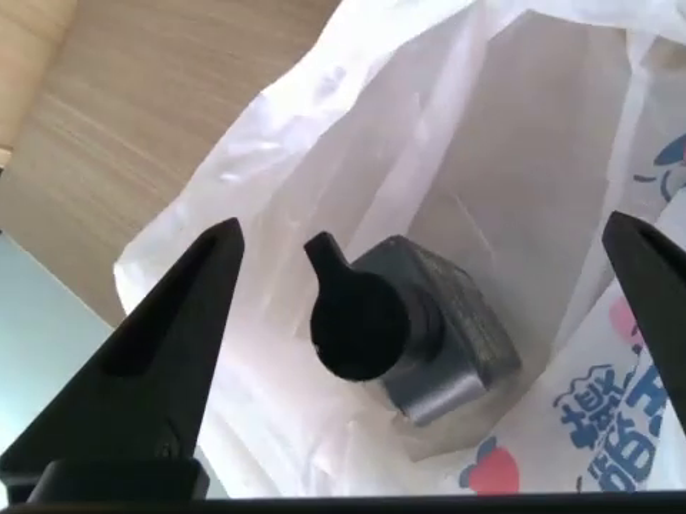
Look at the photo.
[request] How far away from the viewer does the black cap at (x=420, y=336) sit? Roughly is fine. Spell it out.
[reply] fourteen centimetres
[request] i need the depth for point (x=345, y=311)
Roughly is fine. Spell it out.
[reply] fourteen centimetres
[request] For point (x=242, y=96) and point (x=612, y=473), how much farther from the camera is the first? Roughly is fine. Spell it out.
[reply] nineteen centimetres
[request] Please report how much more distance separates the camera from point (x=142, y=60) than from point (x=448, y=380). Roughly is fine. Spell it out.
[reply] twenty-six centimetres
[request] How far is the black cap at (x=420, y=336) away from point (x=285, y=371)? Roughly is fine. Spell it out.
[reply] eleven centimetres
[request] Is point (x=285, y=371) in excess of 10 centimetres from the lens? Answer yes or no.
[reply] yes
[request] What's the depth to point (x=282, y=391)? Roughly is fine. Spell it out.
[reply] twenty-two centimetres
